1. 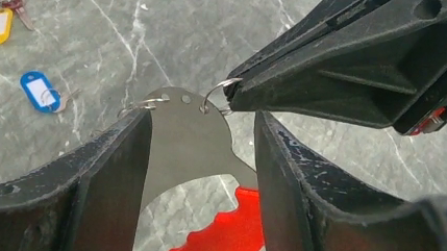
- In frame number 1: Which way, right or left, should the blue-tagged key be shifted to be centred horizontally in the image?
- right
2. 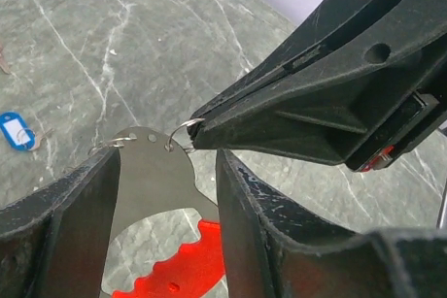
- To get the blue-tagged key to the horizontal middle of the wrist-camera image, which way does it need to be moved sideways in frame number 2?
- right
